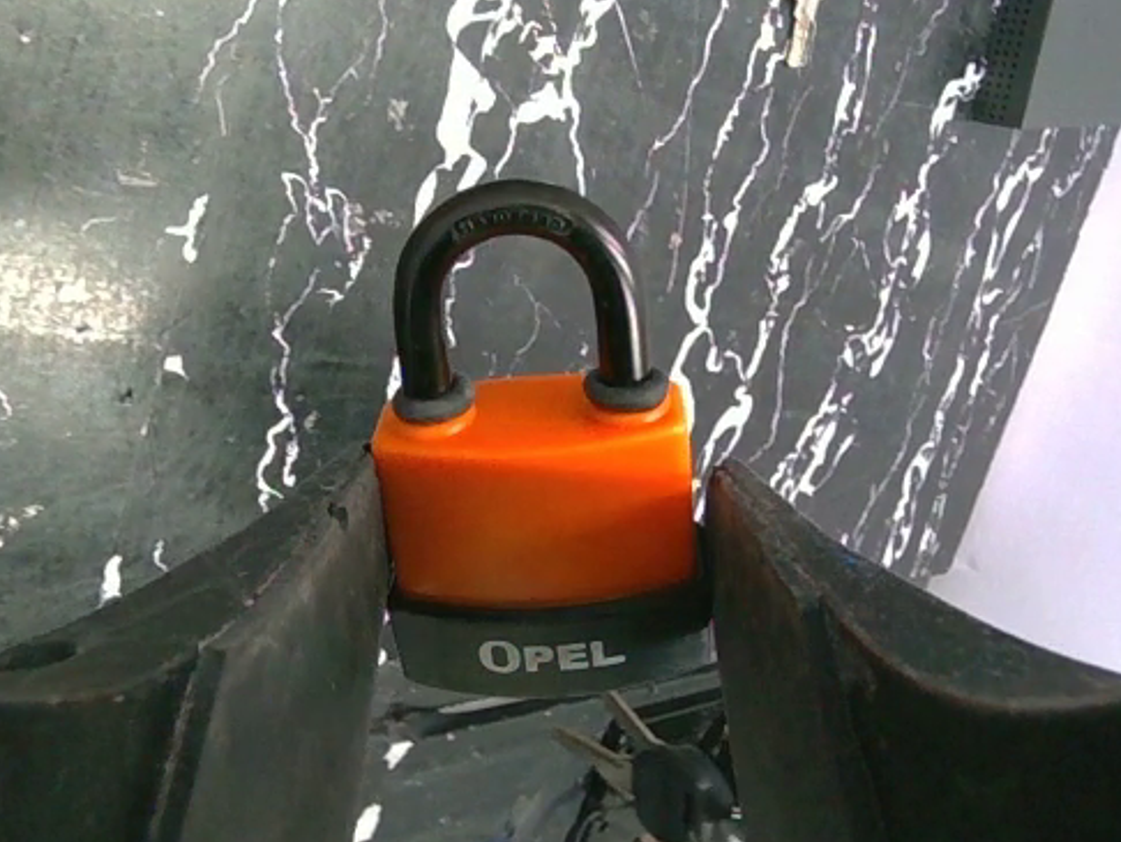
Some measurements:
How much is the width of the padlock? 4 centimetres
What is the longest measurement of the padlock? 7 centimetres
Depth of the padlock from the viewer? 13 centimetres
